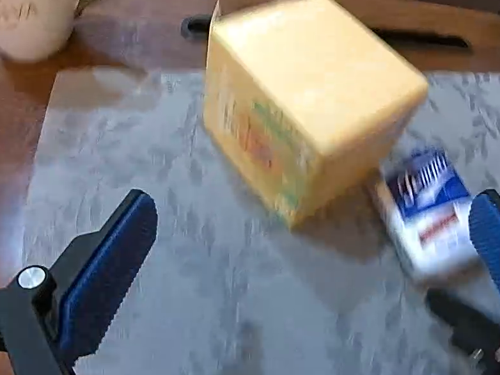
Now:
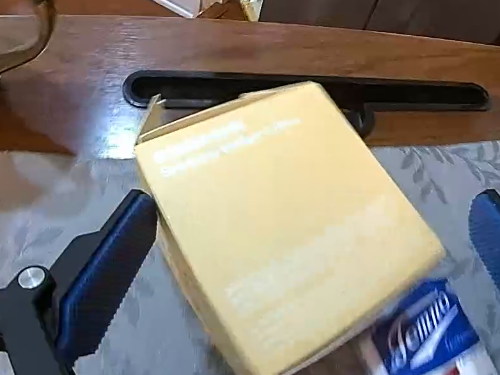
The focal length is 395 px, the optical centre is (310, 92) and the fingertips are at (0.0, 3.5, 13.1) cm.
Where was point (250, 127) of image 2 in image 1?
[291, 11]
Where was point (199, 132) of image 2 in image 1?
[257, 15]
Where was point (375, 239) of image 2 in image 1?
[378, 72]
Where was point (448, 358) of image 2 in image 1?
[447, 200]
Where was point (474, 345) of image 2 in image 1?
[466, 198]
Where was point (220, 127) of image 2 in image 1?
[271, 10]
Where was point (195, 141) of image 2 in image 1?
[256, 21]
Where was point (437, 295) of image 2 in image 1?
[434, 157]
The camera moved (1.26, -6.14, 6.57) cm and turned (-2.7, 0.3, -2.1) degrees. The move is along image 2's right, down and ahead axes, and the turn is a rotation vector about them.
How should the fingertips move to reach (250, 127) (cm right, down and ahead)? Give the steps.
Match in image 1: (291, 11)
Lens distortion: small
With the camera's turn undone = (291, 11) rotated by (2.7, -0.3, 2.1) degrees = (292, -9)
Shift in y = -9 - 127 = -136 px
Pixels from centre = -9 - 92 = -101 px
Depth = (focal length * move down - pixels from centre * move ahead) / shift = (395 * (-6.14) - (-101) * 6.57) / (-136) = (-2425.3 - (-663.57)) / (-136) = -1761.73 / (-136) = 13.0 cm
Right of the camera = (x - centre x) * depth / focal length = (250 - 310) * 13.0 / 395 = -2.0 cm
Down from the camera = (y - centre y) * depth / focal length = (127 - 92) * 13.0 / 395 = 1.2 cm
From the fingertips = (right, down, depth) - fingertips = (-2.0, 1.2, 13.0) - (0.0, 3.5, 13.1) = (-2.0, -2.3, -0.1) cm
Between the fingers? no
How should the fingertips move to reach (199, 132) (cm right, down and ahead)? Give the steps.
Match in image 1: (257, 15)
Lens distortion: small
With the camera's turn undone = (257, 15) rotated by (2.7, -0.3, 2.1) degrees = (258, -7)
Shift in y = -7 - 132 = -139 px
Pixels from centre = -7 - 92 = -99 px
Depth = (focal length * move down - pixels from centre * move ahead) / shift = (395 * (-6.14) - (-99) * 6.57) / (-139) = (-2425.3 - (-650.43)) / (-139) = -1774.87 / (-139) = 12.8 cm
Right of the camera = (x - centre x) * depth / focal length = (199 - 310) * 12.8 / 395 = -3.6 cm
Down from the camera = (y - centre y) * depth / focal length = (132 - 92) * 12.8 / 395 = 1.3 cm
From the fingertips = (right, down, depth) - fingertips = (-3.6, 1.3, 12.8) - (0.0, 3.5, 13.1) = (-3.6, -2.2, -0.3) cm
Between the fingers? no
